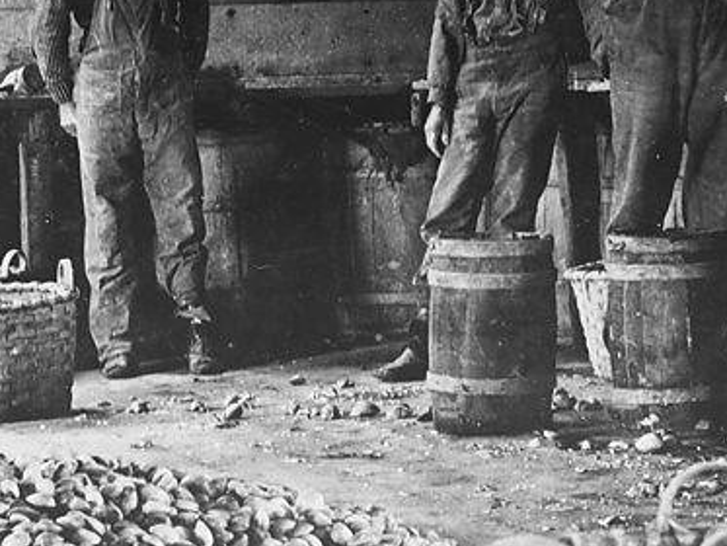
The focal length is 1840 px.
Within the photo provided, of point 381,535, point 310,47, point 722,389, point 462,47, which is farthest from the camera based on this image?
point 310,47

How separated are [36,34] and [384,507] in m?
2.89

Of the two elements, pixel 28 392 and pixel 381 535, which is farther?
pixel 28 392

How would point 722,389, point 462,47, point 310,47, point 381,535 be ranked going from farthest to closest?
1. point 310,47
2. point 462,47
3. point 722,389
4. point 381,535

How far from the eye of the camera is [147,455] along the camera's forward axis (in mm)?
5418

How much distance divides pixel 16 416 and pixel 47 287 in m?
0.61

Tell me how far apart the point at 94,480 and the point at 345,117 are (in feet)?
12.2

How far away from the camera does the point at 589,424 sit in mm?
5395

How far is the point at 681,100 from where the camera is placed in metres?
5.31

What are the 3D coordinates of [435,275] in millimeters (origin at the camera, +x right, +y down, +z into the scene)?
(206, 8, 5254)

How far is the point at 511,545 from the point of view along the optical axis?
268 centimetres

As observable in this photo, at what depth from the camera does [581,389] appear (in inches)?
239

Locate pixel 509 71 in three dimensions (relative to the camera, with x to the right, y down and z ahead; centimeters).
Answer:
(50, -69, 621)

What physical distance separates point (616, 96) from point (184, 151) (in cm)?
202

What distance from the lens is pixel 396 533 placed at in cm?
393

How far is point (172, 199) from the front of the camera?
22.5ft

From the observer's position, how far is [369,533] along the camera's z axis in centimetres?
391

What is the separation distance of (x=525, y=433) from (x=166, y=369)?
2.06m

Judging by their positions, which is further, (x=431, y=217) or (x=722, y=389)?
(x=431, y=217)

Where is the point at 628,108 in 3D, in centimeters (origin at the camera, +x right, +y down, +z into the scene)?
(78, -48, 535)

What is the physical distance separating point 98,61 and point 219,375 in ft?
4.03

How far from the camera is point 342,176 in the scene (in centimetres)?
732

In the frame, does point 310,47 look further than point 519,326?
Yes
